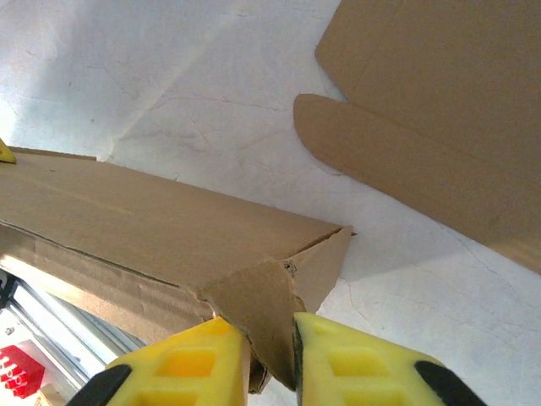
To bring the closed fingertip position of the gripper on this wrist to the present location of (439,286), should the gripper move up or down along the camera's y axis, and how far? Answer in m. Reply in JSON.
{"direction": "down", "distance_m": 0.025}

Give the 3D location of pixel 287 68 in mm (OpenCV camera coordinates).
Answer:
(19, -118, 289)

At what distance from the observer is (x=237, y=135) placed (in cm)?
30.5

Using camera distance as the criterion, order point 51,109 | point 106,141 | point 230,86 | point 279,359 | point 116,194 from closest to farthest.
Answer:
point 279,359
point 116,194
point 230,86
point 106,141
point 51,109

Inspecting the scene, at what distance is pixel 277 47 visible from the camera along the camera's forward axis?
0.293 m

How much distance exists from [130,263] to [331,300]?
0.666ft

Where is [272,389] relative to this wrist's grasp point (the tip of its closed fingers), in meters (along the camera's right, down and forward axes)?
(0.004, 0.125, 0.193)

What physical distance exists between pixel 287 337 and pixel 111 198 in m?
0.125

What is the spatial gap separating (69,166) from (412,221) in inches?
10.03

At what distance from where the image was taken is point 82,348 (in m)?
0.368

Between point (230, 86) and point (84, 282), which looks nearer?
point (84, 282)

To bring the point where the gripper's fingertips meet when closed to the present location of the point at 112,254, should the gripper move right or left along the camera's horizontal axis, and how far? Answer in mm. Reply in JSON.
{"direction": "left", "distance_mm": 50}

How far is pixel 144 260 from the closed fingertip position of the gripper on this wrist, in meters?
0.044

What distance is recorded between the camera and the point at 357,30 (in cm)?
26.5

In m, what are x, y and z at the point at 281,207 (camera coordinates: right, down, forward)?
(0.012, 0.003, 0.288)

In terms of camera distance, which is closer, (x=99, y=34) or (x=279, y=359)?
(x=279, y=359)

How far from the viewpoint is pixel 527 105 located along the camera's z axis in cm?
22.2

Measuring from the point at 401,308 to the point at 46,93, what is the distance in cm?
45.7

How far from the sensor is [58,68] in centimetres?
39.8

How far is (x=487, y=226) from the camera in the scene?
22.9cm

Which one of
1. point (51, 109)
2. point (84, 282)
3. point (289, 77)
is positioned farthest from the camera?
point (51, 109)

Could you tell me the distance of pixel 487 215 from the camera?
8.99 inches

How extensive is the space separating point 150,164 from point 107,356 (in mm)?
211

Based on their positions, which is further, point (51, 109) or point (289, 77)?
point (51, 109)

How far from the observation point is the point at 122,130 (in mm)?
357

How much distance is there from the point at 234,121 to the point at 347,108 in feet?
0.339

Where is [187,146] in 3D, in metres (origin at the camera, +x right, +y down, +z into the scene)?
(-0.078, -0.056, 0.326)
